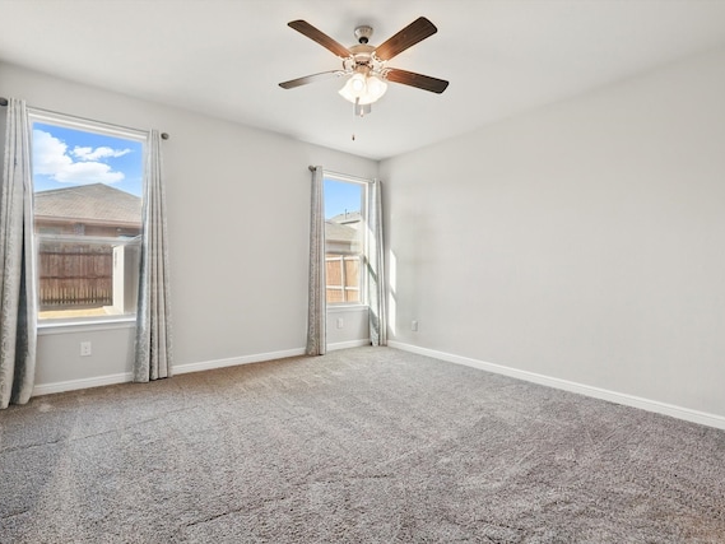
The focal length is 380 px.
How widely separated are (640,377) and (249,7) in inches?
147

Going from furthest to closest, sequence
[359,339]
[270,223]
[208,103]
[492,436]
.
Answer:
[359,339], [270,223], [208,103], [492,436]

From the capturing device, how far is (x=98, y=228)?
3.31 m

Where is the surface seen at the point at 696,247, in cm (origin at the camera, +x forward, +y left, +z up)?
(273, -232, 17)

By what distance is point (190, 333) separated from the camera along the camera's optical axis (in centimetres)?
369

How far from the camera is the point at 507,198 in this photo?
12.6 ft

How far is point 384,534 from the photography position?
149 centimetres

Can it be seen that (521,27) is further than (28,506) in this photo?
Yes

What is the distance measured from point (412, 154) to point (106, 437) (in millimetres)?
4186

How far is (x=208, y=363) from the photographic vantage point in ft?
12.5

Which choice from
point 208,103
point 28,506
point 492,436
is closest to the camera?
point 28,506

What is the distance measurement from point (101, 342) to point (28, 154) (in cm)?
158

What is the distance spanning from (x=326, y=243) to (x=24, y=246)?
2.95 metres

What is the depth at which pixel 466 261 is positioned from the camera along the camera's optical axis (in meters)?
4.21

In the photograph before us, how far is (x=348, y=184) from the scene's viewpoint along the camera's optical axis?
5.11 m

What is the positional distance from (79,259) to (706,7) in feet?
15.6

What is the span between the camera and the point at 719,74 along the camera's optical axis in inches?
104

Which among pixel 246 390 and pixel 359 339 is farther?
pixel 359 339

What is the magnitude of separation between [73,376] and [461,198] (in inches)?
160

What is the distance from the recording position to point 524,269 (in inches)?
146

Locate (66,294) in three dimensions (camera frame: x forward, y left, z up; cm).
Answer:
(316, 253, -20)

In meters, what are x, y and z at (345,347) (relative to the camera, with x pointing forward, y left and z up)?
(4.91, 0.22, -0.97)

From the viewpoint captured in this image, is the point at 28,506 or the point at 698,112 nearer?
the point at 28,506
